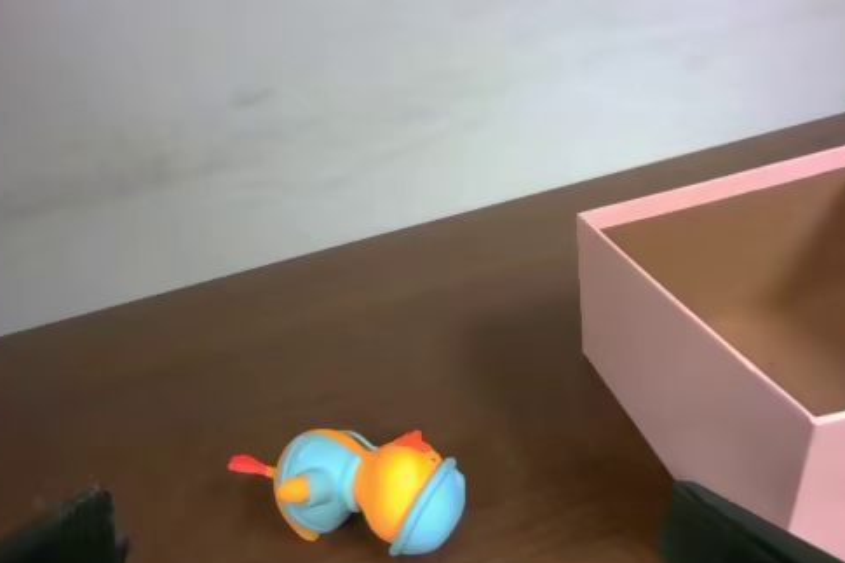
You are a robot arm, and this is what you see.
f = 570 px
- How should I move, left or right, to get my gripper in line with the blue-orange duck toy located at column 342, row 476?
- Left.
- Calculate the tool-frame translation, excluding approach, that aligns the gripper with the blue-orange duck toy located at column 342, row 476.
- Left: 3 cm, then down: 12 cm.
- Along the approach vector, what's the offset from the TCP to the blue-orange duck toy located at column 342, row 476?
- 14 cm.
